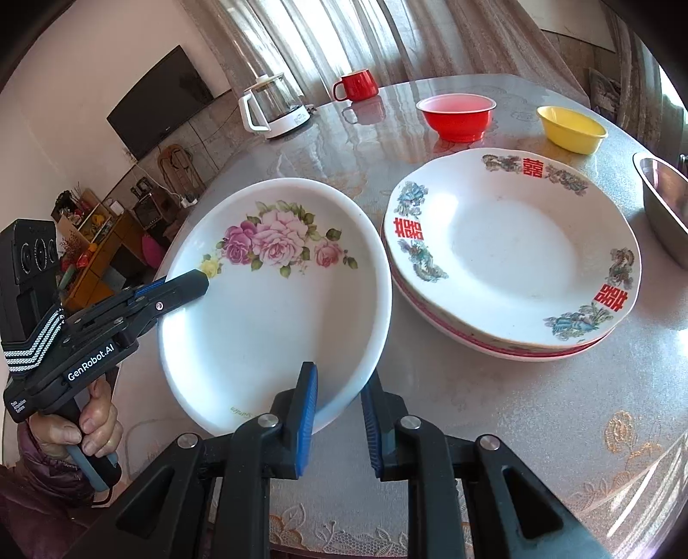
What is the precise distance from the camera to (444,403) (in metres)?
0.138

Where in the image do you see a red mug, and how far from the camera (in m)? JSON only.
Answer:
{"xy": [357, 85], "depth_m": 0.521}

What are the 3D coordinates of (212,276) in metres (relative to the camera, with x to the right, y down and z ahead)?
(-0.086, -0.016, 0.166)

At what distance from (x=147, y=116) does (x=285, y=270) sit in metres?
2.426

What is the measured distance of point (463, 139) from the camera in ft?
0.905

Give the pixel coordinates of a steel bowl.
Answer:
(664, 207)

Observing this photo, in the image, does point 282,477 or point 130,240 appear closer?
point 282,477

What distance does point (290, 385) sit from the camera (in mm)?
135

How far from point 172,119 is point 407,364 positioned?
238.1 centimetres

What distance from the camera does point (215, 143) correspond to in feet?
5.474

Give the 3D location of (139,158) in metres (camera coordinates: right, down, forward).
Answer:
(-1.786, -1.278, 1.626)

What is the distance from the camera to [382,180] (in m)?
0.283

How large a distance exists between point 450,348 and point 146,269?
9.505 feet

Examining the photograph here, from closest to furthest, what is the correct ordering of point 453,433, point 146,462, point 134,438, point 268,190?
point 453,433 < point 268,190 < point 146,462 < point 134,438

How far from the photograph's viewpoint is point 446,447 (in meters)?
0.062

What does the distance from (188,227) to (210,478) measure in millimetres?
495

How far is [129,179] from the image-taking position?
176.8 cm

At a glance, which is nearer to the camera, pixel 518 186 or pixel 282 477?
pixel 282 477

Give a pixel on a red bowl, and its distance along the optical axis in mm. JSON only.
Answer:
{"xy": [457, 116], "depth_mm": 240}

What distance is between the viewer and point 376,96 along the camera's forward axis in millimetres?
539

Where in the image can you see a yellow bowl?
(571, 128)
